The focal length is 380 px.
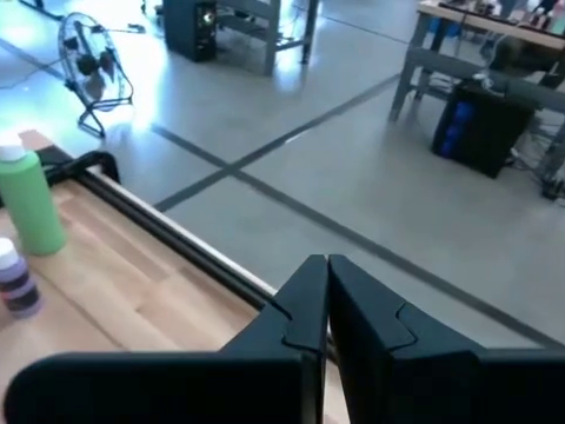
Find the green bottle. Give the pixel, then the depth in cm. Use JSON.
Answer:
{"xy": [27, 197], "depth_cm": 46.3}

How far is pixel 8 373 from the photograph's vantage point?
398 mm

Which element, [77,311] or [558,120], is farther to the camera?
[558,120]

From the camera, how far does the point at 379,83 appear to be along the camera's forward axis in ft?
11.393

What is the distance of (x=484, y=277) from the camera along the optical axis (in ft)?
5.767

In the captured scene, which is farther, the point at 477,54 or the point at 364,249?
the point at 477,54

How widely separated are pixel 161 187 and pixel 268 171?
23.54 inches

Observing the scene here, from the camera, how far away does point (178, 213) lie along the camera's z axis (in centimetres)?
186.4

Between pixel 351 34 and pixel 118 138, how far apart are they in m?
3.284

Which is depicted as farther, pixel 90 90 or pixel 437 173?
pixel 437 173

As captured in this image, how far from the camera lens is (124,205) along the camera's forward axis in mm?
594

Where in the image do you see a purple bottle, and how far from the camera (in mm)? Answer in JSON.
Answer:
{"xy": [8, 275], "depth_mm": 406}

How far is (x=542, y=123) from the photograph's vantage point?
246.7cm

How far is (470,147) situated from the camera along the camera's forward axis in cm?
242.2

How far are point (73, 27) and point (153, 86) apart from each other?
0.724 m

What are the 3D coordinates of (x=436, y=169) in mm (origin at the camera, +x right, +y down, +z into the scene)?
(1004, -280, 2455)

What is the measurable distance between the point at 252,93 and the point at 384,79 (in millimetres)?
1342

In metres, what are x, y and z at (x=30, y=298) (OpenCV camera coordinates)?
(-0.282, 0.097, 0.437)

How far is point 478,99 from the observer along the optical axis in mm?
2249
